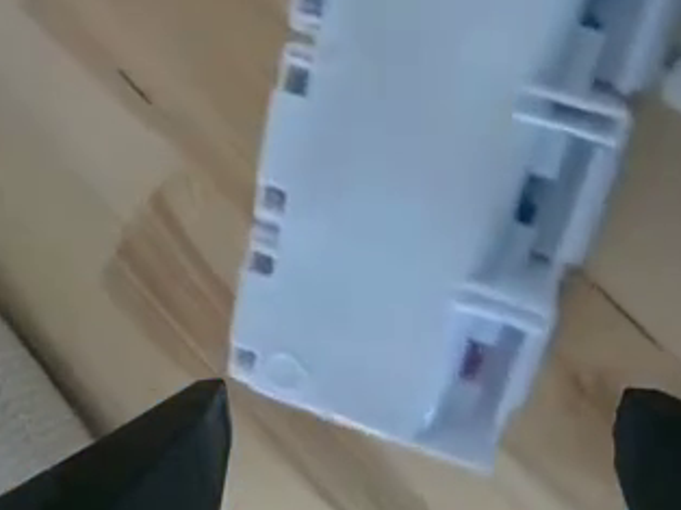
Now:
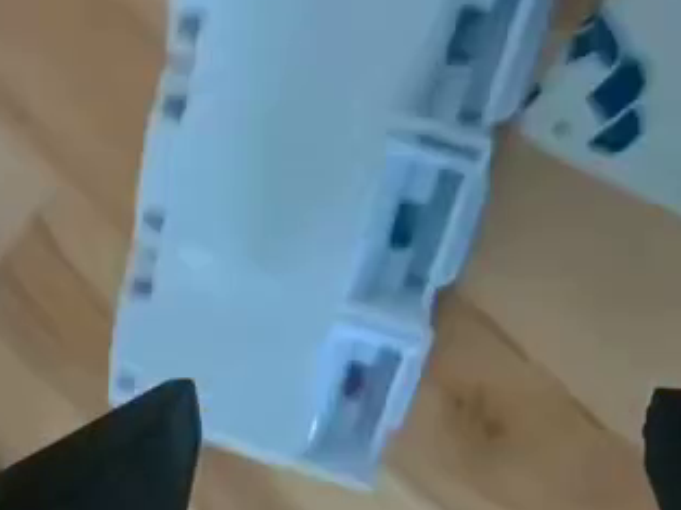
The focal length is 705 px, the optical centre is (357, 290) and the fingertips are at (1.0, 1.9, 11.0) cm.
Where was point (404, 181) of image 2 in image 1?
[531, 154]
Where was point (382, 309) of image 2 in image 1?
[504, 288]
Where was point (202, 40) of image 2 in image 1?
[326, 15]
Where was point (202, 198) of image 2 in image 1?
[315, 174]
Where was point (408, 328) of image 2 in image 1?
[531, 308]
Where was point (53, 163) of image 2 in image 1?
[172, 142]
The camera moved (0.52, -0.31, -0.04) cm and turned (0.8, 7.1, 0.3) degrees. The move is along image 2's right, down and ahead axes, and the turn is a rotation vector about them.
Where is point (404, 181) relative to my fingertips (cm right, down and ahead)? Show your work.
Same point in image 1: (531, 154)
Lens distortion: small
Corrected for the turn = (531, 154) rotated by (-0.8, -7.1, -0.3) degrees = (440, 166)
Parallax in x = 440 − 404 = 36 px
Pixels from centre = 440 − 357 = 83 px
Depth = (focal length × move right − pixels from centre × move ahead) / parallax = (705 × 0.52 − 83 × (-0.04)) / 36 = (366.6 − (-3.32)) / 36 = 369.92 / 36 = 10.3 cm
Right of the camera = (x − centre x) × depth / focal length = (404 − 357) × 10.3 / 705 = 0.7 cm
Down from the camera = (y − centre y) × depth / focal length = (181 − 290) × 10.3 / 705 = -1.6 cm
From the fingertips = (right, down, depth) − fingertips = (0.7, -1.6, 10.3) − (1.0, 1.9, 11.0) = (-0.3, -3.5, -0.7) cm
Between the fingers? no
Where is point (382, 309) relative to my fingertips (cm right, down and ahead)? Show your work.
Same point in image 1: (504, 288)
Lens distortion: small
Corrected for the turn = (504, 288) rotated by (-0.8, -7.1, -0.3) degrees = (415, 297)
Parallax in x = 415 − 382 = 33 px
Pixels from centre = 415 − 357 = 58 px
Depth = (focal length × move right − pixels from centre × move ahead) / parallax = (705 × 0.52 − 58 × (-0.04)) / 33 = (366.6 − (-2.32)) / 33 = 368.92 / 33 = 11.2 cm
Right of the camera = (x − centre x) × depth / focal length = (382 − 357) × 11.2 / 705 = 0.4 cm
Down from the camera = (y − centre y) × depth / focal length = (309 − 290) × 11.2 / 705 = 0.3 cm
From the fingertips = (right, down, depth) − fingertips = (0.4, 0.3, 11.2) − (1.0, 1.9, 11.0) = (-0.6, -1.6, 0.2) cm
Between the fingers? maybe
